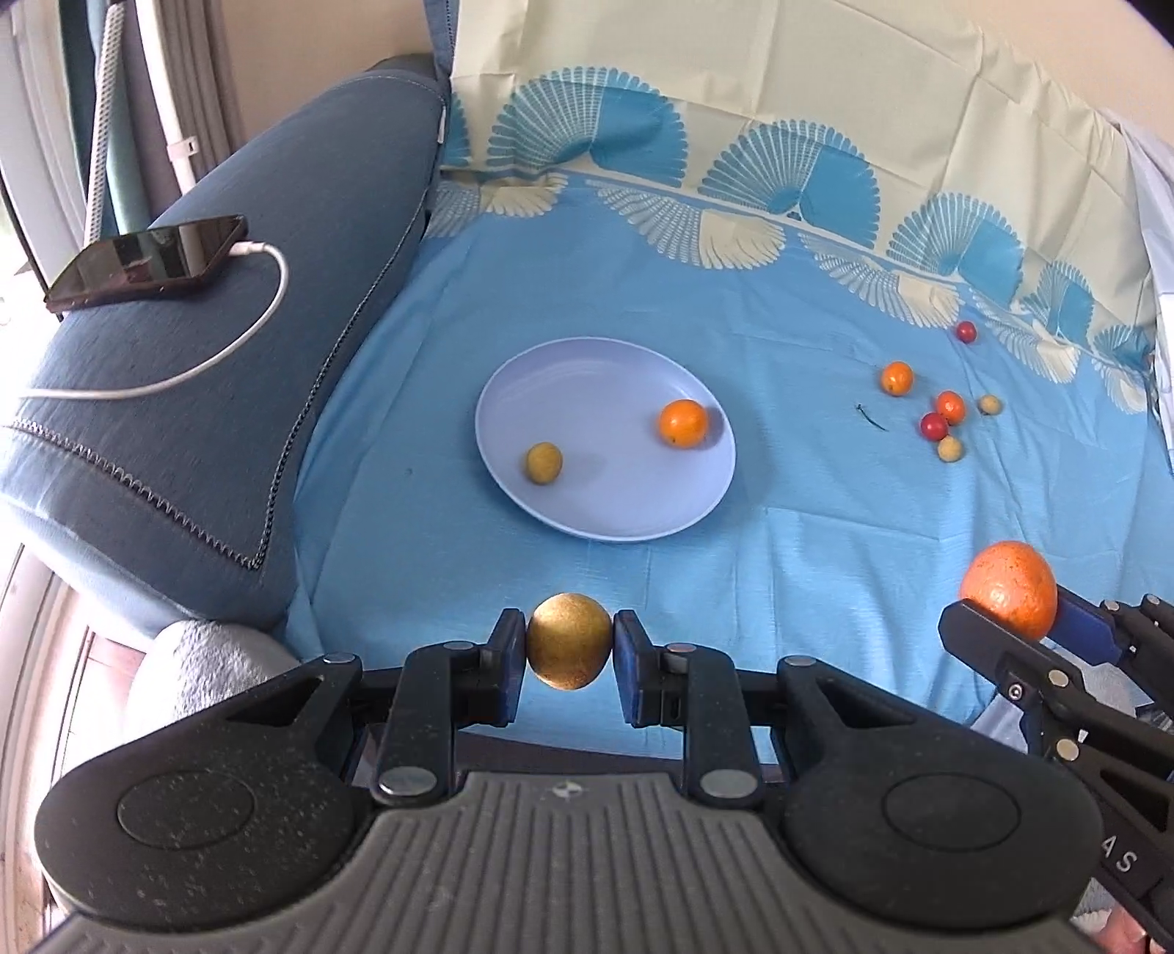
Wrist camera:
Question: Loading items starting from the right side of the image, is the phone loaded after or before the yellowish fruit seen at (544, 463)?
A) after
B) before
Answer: A

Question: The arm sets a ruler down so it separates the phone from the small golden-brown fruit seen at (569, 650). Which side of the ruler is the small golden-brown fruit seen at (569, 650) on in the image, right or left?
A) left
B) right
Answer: B

